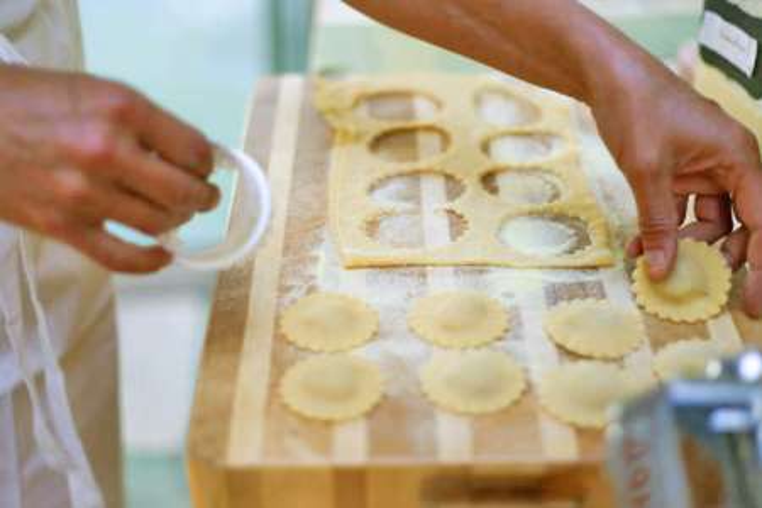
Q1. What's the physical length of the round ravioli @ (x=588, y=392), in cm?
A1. ~6.3 cm

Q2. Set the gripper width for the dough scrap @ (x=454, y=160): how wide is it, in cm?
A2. ~19.1 cm

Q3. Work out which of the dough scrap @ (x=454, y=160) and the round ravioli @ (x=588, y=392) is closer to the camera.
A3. The round ravioli

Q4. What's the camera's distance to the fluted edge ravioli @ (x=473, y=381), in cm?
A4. ~94.1 cm

